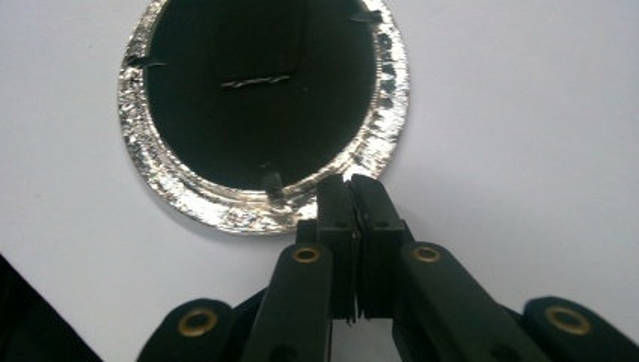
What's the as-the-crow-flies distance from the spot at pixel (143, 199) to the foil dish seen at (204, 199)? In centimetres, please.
About 2.8 centimetres.

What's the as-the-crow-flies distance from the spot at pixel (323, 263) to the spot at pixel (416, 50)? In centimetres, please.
About 13.0 centimetres.

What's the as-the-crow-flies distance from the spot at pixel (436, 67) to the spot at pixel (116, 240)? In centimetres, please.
About 15.8 centimetres.

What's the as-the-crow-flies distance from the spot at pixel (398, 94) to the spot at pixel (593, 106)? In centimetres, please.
About 8.3 centimetres.

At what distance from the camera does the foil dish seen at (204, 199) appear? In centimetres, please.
About 12.9 centimetres.

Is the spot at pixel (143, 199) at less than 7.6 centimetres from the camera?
No.

